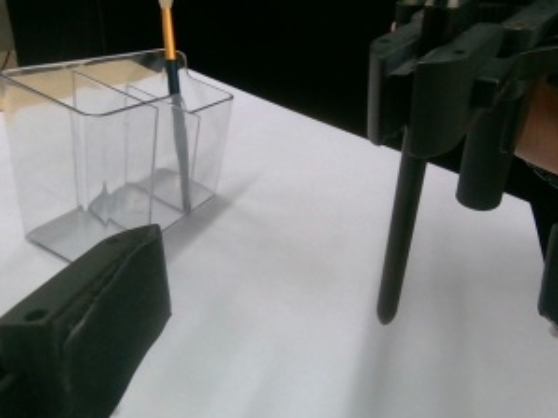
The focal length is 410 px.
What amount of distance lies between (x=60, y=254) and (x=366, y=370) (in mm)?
192

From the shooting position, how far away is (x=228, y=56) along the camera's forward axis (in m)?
1.059

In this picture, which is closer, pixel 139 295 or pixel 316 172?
pixel 139 295

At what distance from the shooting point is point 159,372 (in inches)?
7.96

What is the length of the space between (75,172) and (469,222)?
0.357 meters

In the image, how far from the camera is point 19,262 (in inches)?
9.48

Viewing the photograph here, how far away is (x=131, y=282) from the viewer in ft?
0.253

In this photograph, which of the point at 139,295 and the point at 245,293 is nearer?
the point at 139,295

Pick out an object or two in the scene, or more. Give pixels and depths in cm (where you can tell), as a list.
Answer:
- orange-handled brush (168,38): 29.4 cm
- clear divided holder (114,159)
- slim dark pen (402,236)

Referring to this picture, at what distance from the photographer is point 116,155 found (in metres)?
0.211

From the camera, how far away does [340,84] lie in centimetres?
91.4

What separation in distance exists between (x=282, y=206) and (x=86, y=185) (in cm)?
16.9

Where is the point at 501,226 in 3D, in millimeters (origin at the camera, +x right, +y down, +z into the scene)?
(238, 19, 413)

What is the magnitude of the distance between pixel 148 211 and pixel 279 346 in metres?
0.115

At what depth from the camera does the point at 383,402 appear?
21.2 centimetres

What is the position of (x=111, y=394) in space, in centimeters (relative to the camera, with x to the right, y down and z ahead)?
(-2.8, 3.2, 7.1)

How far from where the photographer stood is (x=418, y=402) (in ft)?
0.710

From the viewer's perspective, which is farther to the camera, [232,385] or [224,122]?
[224,122]
